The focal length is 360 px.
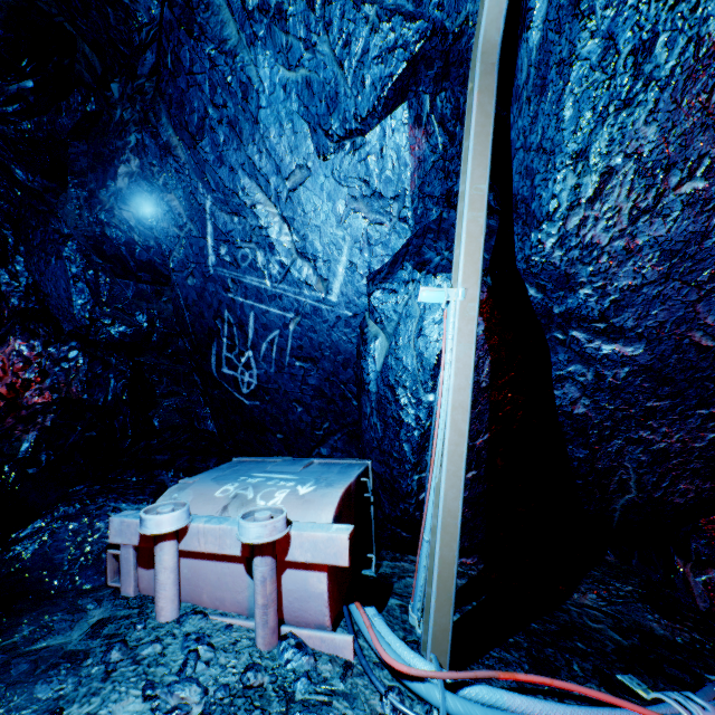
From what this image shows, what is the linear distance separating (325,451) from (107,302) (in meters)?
3.80

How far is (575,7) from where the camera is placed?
4.58ft

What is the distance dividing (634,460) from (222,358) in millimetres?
3595

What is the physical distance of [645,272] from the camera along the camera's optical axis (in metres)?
1.73

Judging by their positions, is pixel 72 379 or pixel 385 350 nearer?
pixel 385 350

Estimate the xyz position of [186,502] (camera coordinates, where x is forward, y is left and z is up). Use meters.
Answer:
(2.21, 1.06, -0.90)

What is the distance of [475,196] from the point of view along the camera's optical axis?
186 cm

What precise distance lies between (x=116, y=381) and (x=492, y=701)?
5.23 m

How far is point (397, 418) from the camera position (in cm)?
272

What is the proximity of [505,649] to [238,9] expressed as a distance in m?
4.23

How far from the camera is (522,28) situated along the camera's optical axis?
5.75 feet

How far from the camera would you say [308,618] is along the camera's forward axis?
202cm

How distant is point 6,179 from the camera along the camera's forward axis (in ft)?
16.7

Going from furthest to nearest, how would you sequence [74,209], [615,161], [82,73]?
[74,209] > [82,73] > [615,161]

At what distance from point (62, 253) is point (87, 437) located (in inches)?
105

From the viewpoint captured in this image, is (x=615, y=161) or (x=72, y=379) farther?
(x=72, y=379)

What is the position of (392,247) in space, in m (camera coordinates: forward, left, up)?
(2.75, -0.27, 0.85)

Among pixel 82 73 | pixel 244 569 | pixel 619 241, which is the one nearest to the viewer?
pixel 619 241

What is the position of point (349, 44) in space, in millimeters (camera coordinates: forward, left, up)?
(2143, 50, 1878)

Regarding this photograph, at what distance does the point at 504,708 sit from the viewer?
5.26ft

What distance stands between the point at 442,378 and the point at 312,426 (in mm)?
2136

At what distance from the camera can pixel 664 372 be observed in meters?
2.01

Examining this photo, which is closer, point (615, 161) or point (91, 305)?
point (615, 161)
